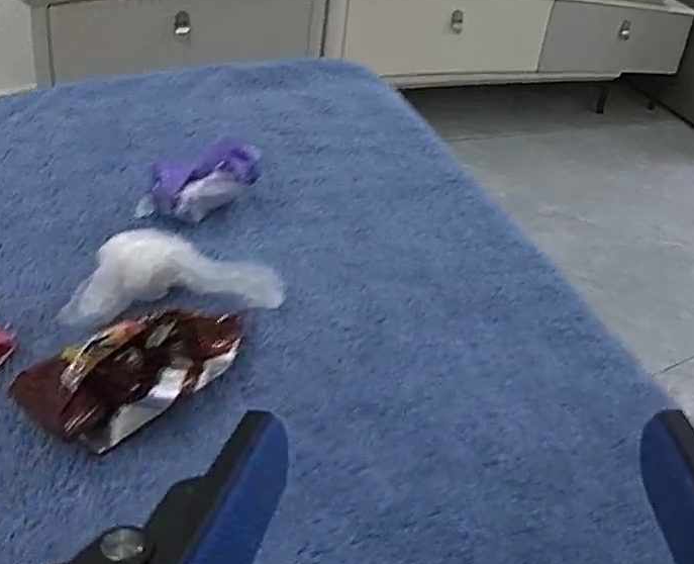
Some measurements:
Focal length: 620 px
Order the white wad near (162, 271) and the dark wrapper near (126, 372) by distance to the camera: which is closest? Use a full sentence.
Of the dark wrapper near (126, 372) and the white wad near (162, 271), the one nearer the lens is the dark wrapper.
depth from camera for the surface at (300, 151)
I need it in inches. Use a full sentence.
The photo places the surface at (300, 151) at a depth of 16.8 in.
The surface at (597, 286) or the purple wrapper near (202, 180), farther from camera? Use a full sentence.
From the camera's viewpoint, the farther of the surface at (597, 286) and the purple wrapper near (202, 180) is the surface at (597, 286).
